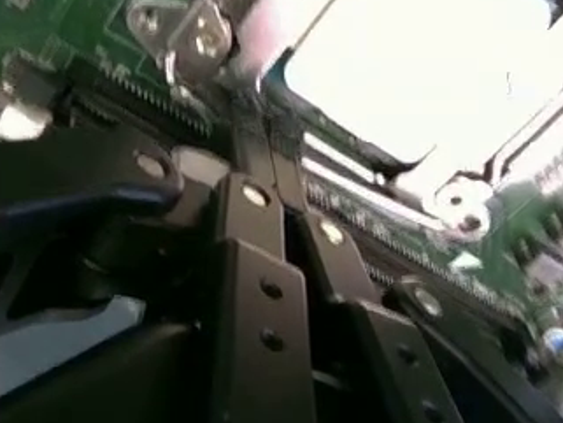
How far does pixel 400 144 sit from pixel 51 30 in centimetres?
8.1

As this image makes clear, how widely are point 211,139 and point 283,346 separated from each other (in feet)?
0.281

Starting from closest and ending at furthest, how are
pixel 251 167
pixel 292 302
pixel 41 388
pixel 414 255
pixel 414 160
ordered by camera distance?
pixel 41 388
pixel 292 302
pixel 251 167
pixel 414 160
pixel 414 255

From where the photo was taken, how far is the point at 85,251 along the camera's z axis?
10.4cm

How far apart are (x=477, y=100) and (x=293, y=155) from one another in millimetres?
42

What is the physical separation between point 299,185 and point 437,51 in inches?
1.64

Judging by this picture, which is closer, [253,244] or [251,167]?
[253,244]

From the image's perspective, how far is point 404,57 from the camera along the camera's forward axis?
0.146 meters

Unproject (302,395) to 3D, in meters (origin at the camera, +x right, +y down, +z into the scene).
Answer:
(0.002, 0.020, 0.077)

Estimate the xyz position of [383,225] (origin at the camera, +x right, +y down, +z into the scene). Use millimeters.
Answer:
(25, 3, 180)

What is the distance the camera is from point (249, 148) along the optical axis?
5.35 inches

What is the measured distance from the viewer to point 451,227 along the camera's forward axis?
0.180 m

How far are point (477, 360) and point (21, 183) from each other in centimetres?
7.2

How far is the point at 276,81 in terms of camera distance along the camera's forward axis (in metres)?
0.149

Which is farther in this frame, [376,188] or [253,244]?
[376,188]

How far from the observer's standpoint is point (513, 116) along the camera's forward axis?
15.8 centimetres

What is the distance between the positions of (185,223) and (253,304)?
1.11 inches

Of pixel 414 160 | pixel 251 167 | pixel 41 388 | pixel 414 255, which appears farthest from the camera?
pixel 414 255

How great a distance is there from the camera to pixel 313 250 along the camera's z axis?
115 millimetres

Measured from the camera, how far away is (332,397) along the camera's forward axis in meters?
0.092

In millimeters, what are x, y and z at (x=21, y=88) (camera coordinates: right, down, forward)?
(-52, -25, 134)

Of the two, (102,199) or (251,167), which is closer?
(102,199)

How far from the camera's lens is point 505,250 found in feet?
0.613
